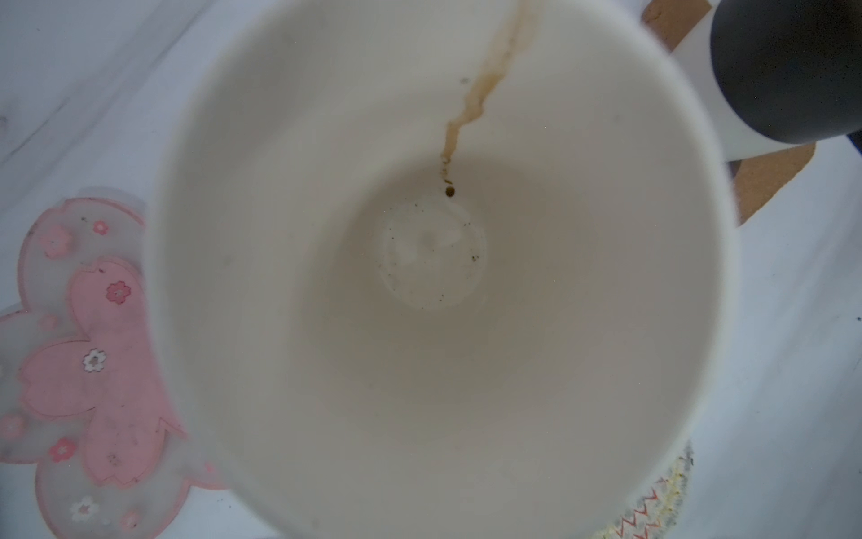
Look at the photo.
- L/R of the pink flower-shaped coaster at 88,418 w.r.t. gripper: Left
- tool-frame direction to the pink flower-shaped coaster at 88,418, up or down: Down
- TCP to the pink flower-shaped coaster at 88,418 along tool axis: 1.4 in
